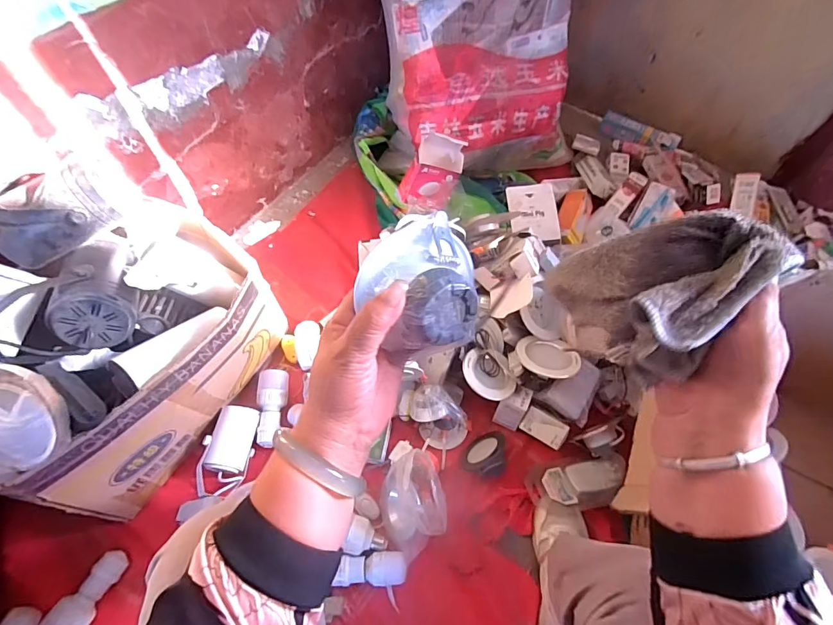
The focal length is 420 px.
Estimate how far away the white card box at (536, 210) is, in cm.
89.7
